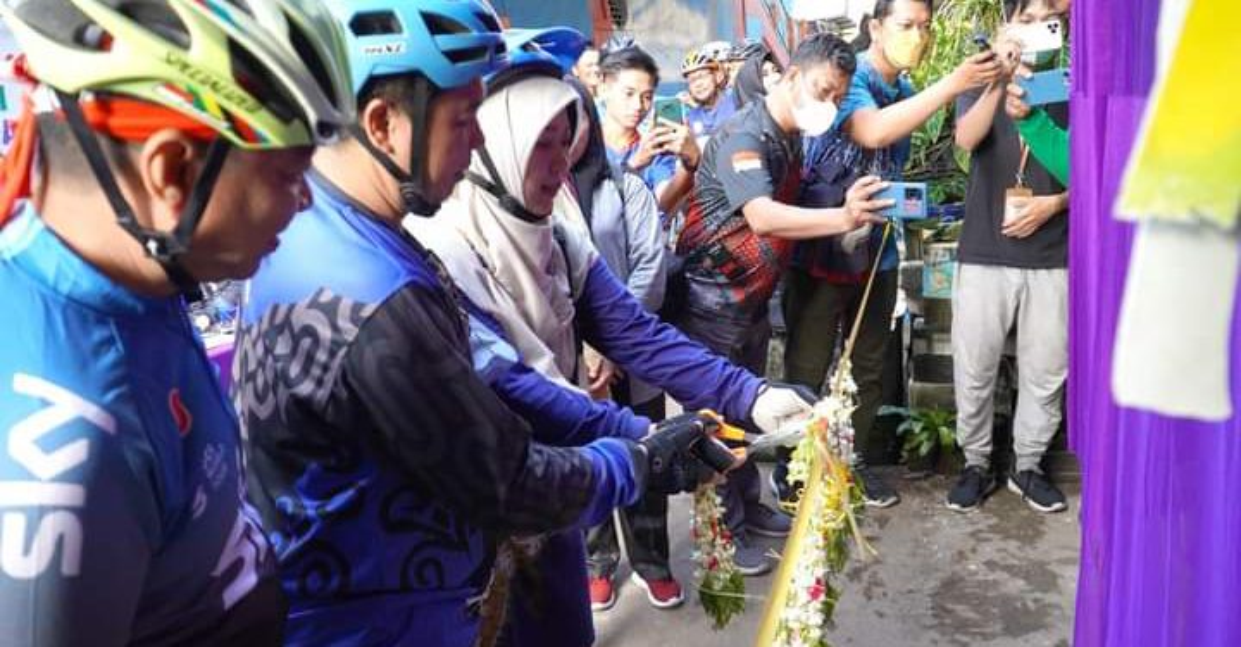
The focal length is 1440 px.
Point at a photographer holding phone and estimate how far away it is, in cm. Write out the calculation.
Location: (760, 242)
Endpoints: (740, 568), (807, 40)
Size in the image = √((807 - 740)² + (568 - 40)²) = 532 px
True size ≈ 142.2 cm
Distance = focal length · true size / size in the image = 1440 · 142.2 / 532 = 384.9 cm
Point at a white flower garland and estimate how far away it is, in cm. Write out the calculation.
Location: (716, 559)
Endpoints: (702, 485), (724, 625)
Size in the image = √((724 - 702)² + (625 - 485)²) = 142 px
True size ≈ 28.4 cm
Distance = focal length · true size / size in the image = 1440 · 28.4 / 142 = 288.0 cm
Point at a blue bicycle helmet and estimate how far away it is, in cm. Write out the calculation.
Location: (538, 54)
Endpoints: (486, 76), (585, 37)
Size in the image = √((585 - 486)² + (76 - 37)²) = 106 px
True size ≈ 18.2 cm
Distance = focal length · true size / size in the image = 1440 · 18.2 / 106 = 247.2 cm
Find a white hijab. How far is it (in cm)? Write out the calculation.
Location: (511, 237)
Endpoints: (497, 92), (528, 364)
Size in the image = √((528 - 497)² + (364 - 92)²) = 274 px
True size ≈ 46.8 cm
Distance = focal length · true size / size in the image = 1440 · 46.8 / 274 = 246.0 cm
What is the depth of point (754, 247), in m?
3.847
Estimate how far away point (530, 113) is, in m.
2.391
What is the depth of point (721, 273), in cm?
387.7
